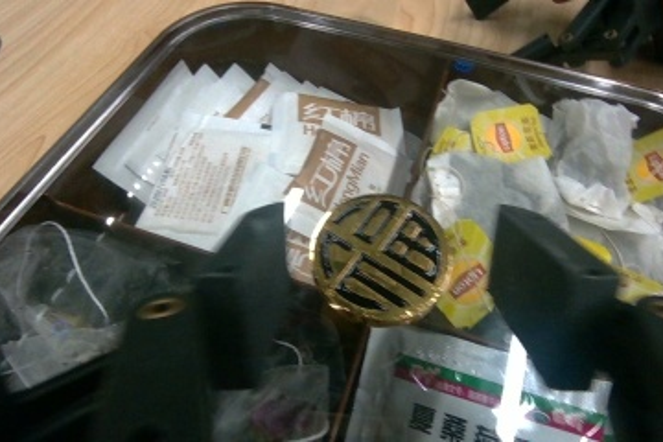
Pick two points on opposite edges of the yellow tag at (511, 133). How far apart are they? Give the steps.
Actual span ≈ 3.1 cm
Edges: (474, 138), (542, 130)
Span in the image = √((542 − 474)² + (138 − 130)²) = 68 px
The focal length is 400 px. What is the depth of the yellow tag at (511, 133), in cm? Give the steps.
Distance = focal length × actual span ÷ span in the image = 400 × 3.1 ÷ 68 = 18.2 cm
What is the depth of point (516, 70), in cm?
17.7
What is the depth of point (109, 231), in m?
0.140
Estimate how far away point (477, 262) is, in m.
0.134
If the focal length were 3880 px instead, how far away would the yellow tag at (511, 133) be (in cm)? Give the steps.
Distance = focal length × actual span ÷ span in the image = 3880 × 3.1 ÷ 68 = 176.9 cm
